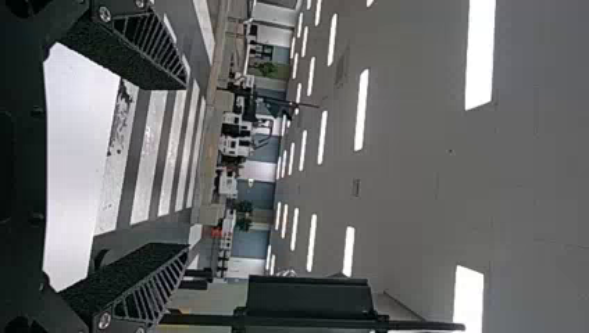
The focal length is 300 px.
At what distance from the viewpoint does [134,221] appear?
3101 mm

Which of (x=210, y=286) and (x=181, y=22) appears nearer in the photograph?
(x=210, y=286)

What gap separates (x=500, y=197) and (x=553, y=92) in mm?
674

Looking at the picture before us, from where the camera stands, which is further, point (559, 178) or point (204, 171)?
point (204, 171)

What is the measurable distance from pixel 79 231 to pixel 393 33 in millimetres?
4118

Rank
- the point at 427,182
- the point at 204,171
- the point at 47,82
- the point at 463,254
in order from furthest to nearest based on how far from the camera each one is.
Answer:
the point at 204,171 → the point at 427,182 → the point at 463,254 → the point at 47,82

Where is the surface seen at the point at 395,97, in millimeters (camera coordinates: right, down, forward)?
(1152, -812, 3619)

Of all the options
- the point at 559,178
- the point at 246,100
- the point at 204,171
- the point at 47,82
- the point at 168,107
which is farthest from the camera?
the point at 246,100

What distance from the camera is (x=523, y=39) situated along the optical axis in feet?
6.204

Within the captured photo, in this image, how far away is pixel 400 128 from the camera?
338.4cm

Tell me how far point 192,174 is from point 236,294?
371.3cm

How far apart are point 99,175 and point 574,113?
2.062 m

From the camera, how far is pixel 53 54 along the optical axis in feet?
1.655

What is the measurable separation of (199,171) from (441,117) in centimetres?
525.6

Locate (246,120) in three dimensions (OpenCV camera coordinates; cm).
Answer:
(-181.7, -156.3, 1042.7)

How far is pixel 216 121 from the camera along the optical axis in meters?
7.548

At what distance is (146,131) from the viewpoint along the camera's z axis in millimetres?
3137

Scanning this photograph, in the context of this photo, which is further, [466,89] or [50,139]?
[466,89]

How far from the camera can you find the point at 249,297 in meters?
1.632

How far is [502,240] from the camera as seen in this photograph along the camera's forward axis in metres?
1.859

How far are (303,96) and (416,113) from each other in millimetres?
7451

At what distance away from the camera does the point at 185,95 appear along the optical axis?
14.942 feet

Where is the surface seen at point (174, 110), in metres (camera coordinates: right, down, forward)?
(-1.692, -0.746, 4.077)
